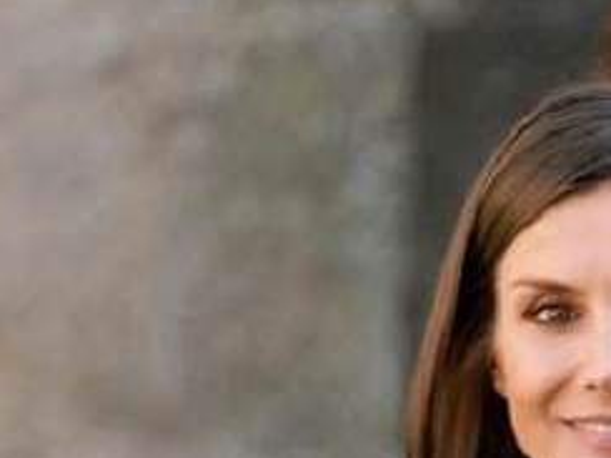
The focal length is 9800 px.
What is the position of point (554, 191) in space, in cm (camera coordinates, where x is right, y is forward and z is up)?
(23, 908, 3)

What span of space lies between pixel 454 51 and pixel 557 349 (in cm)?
619

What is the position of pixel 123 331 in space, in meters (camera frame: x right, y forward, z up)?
(-0.28, 15.12, -0.16)

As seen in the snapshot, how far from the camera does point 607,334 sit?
8.86 metres

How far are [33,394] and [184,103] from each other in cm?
51

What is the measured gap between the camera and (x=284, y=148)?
15.2 meters

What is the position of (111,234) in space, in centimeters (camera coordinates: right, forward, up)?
(-30, 1513, -1)

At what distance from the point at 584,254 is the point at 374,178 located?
6195 mm

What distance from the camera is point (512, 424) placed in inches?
359

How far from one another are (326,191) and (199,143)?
0.69 feet

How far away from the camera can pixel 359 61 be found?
49.7ft

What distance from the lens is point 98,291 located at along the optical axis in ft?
49.5

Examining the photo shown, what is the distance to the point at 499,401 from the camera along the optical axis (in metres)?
9.23

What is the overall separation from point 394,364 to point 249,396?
0.23 metres

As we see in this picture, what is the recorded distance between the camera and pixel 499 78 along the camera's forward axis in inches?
596

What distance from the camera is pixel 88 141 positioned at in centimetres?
1513

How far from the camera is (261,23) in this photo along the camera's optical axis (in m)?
15.1

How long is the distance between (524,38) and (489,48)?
6cm
